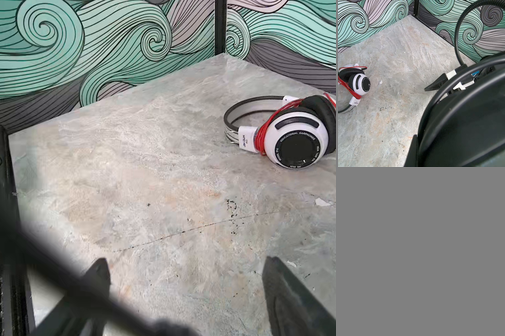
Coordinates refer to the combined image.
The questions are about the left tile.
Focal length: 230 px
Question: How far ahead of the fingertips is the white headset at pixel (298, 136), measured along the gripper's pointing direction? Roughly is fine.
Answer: approximately 10 inches

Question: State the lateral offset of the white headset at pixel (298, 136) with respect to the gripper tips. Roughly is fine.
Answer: 7 inches right

